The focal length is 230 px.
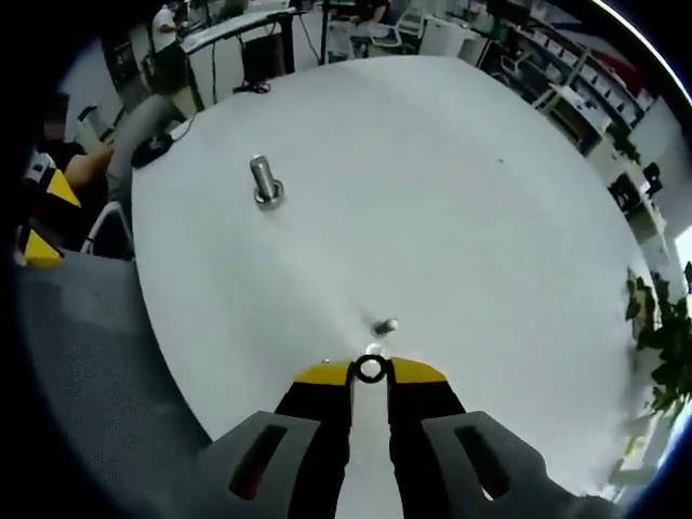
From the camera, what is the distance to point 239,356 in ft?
0.603

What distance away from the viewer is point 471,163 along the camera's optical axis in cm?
31.7

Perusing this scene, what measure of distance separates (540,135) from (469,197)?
0.479 meters

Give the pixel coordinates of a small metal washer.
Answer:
(370,368)

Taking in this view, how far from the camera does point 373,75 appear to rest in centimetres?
41.9

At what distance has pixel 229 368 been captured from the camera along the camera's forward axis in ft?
0.582

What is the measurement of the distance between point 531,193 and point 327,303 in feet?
1.268

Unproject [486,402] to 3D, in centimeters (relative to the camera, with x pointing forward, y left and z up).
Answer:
(18.5, -13.5, -15.7)

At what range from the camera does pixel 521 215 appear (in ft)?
0.948

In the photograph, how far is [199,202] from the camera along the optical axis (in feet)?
0.798

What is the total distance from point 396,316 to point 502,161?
34.5cm

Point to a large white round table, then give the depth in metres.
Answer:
(454,196), 0.283 metres

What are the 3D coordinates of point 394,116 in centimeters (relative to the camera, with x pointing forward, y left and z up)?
(34.5, -5.7, 24.9)

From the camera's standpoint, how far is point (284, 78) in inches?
15.33

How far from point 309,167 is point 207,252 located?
0.549ft

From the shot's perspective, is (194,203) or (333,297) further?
(194,203)

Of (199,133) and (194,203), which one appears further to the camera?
(199,133)

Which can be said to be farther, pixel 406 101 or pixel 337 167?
pixel 406 101

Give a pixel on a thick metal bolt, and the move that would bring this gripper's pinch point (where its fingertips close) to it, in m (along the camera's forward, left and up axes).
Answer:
(264,180), offset (0.084, 0.112, 0.136)

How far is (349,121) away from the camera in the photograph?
0.325 metres
